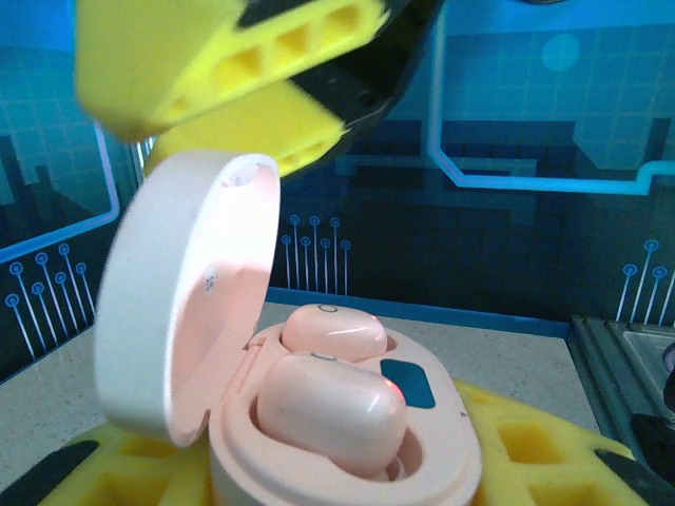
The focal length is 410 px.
### Work out how far the spot at (591, 468) is from the camera's viewpoint. [centimeters] Roughly is fine. Digits only.
7

### need distance the spot at (546, 215) to the spot at (591, 468)
[centimeters] Roughly is fine. Digits only.
59

### what depth is the spot at (515, 33) at
[centimeters] Roughly is fine. Digits only.
52

